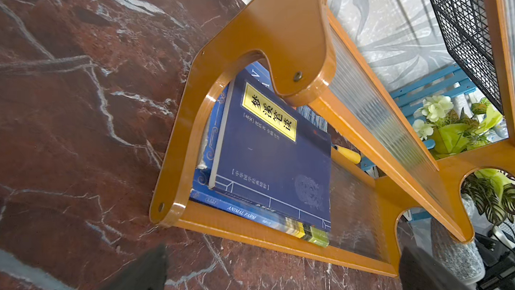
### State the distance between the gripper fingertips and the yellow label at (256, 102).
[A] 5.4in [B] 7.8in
[B] 7.8in

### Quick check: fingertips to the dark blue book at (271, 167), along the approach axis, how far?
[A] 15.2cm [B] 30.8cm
[A] 15.2cm

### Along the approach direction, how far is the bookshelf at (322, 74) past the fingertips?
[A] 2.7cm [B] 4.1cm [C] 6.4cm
[C] 6.4cm

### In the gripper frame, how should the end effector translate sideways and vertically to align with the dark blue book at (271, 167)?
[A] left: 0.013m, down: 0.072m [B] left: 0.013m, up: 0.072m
[A] left: 0.013m, down: 0.072m

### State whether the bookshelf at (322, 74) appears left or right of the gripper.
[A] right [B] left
[A] right

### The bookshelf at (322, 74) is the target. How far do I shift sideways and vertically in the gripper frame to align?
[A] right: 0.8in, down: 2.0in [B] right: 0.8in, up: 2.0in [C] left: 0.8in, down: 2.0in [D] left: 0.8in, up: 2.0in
[B] right: 0.8in, up: 2.0in

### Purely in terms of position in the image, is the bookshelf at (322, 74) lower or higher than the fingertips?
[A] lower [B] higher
[B] higher

